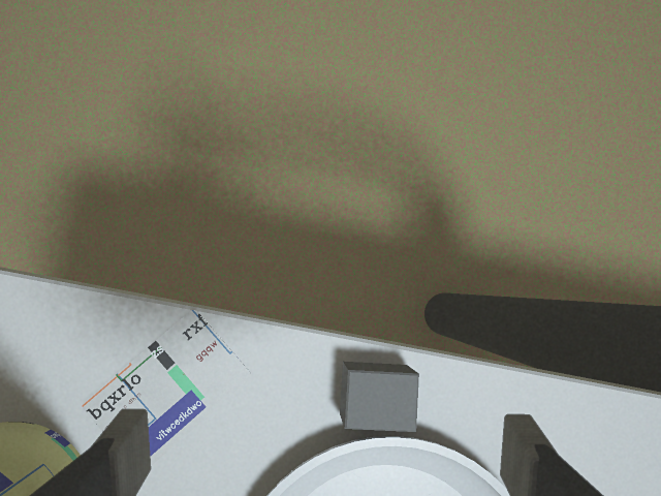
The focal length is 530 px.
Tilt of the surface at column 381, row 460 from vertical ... 62°
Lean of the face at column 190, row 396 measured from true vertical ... 90°
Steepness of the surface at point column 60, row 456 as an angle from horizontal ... 85°
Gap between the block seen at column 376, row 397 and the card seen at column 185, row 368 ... 5.5 centimeters
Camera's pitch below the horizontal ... 85°
